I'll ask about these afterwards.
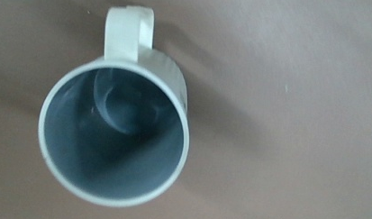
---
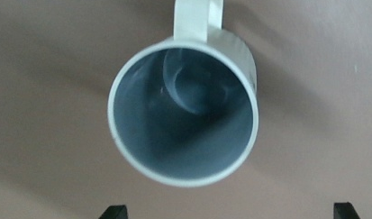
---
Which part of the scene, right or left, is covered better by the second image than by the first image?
left
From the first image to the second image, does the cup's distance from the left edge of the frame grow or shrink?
grow
